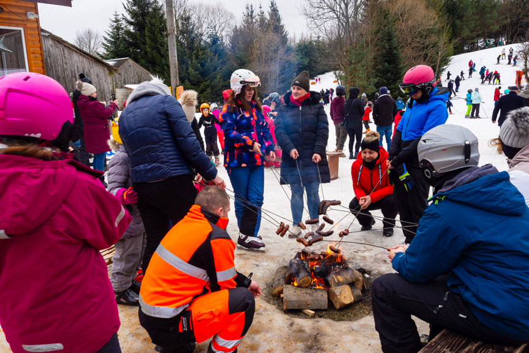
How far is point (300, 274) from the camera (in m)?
3.443
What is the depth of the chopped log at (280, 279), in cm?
355.6
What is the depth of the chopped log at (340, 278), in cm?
338.3
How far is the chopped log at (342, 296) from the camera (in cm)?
318.9
